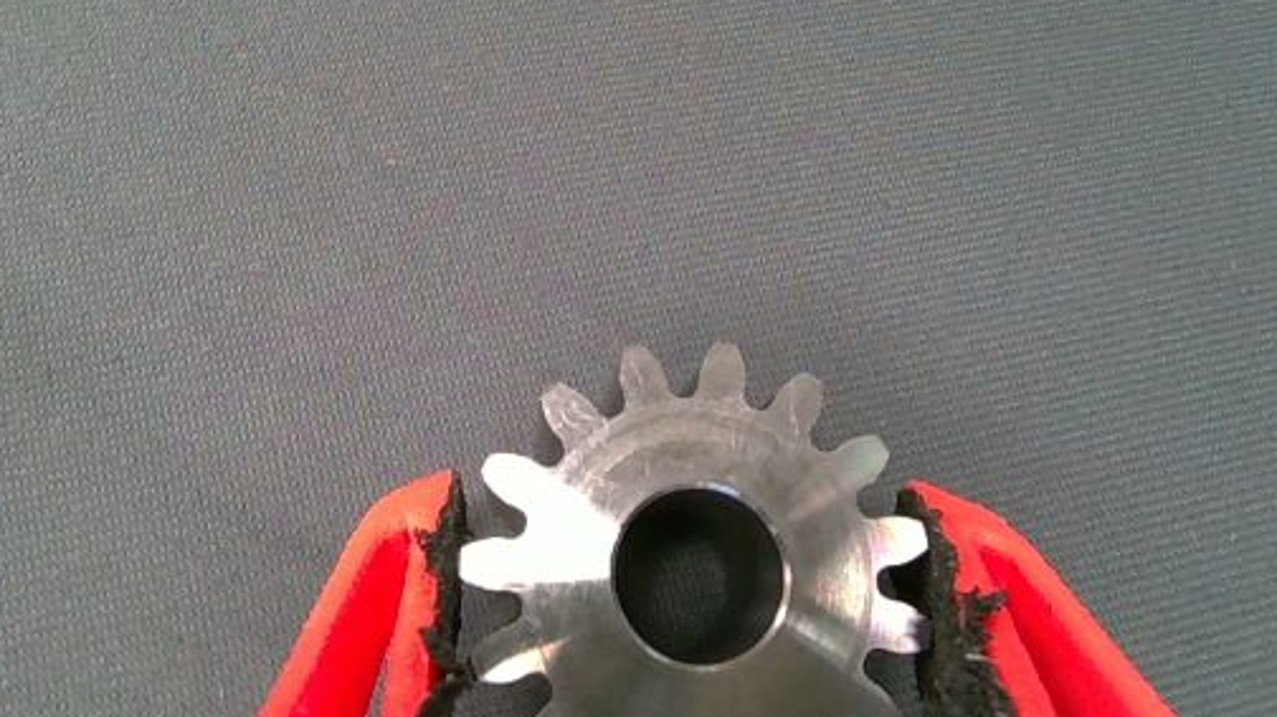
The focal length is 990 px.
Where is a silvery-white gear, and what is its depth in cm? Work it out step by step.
Position in the image: (720, 469)
Edges: (484, 588), (891, 600)
Size in the image = sqrt((891 - 484)^2 + (600 - 588)^2) = 407 px
Actual size ≈ 3.7 cm
Depth = focal length * actual size / size in the image = 990 * 3.7 / 407 = 9.0 cm
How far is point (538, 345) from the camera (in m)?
0.115
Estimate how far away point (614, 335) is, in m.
0.116
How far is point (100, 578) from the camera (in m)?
0.105
